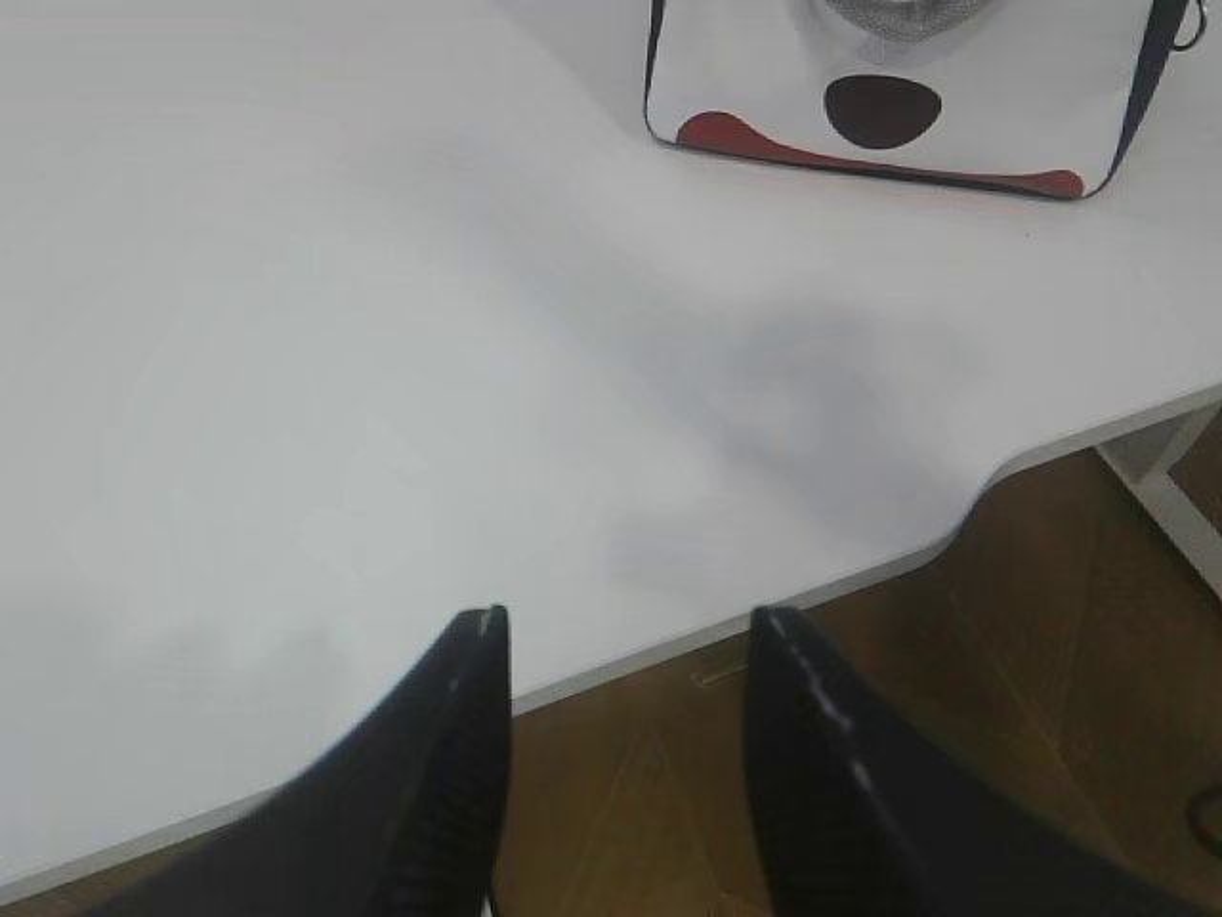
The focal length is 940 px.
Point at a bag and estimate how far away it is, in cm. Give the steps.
Location: (982, 94)
Edges: (646, 99), (1148, 99)
Size in pixels = 1148 - 646 = 502 px
Actual size: about 23.5 cm
Depth = focal length * actual size / size in pixels = 940 * 23.5 / 502 = 44.0 cm
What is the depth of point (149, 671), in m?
0.35
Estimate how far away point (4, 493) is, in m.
0.39
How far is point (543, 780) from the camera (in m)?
1.02
